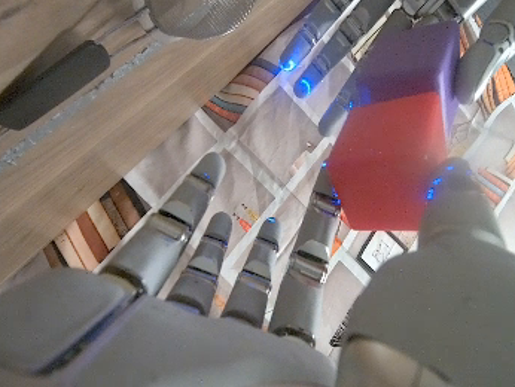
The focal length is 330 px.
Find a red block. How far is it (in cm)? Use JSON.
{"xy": [389, 152], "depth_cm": 12.3}
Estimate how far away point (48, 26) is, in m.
0.22
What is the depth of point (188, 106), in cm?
56.8
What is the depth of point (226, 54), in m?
0.54
